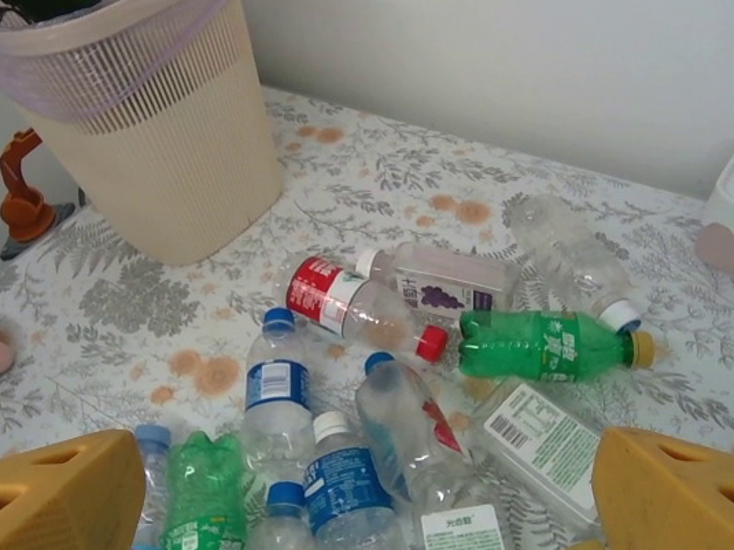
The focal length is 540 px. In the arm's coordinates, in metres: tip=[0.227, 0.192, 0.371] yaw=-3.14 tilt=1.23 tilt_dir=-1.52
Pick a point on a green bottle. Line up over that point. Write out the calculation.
Green bottle: at (549, 343)
Spot straight below the gripper: below the picture
Error right in the picture ≈ 0.112 m
Error up in the picture ≈ 0.219 m
Picture right, in the arm's axes = (cos(yaw), sin(yaw)) = (cos(-3.14), sin(-3.14)) = (-1.000, -0.002)
Picture up, in the arm's axes = (-sin(yaw), cos(yaw)) = (0.002, -1.000)
Move = error right × picture right + error up × picture up = 0.112 × (-1.000, -0.002) + 0.219 × (0.002, -1.000) = (-0.112, -0.219) m
New position = tip + move = (0.227, 0.192) + (-0.112, -0.219) = (0.115, -0.027) m
Length of the move = √((-0.112)² + (-0.219)²) = 0.246 m
Lined up to begin with (within 0.02 m)? 0.246 ≥ 0.02, so no
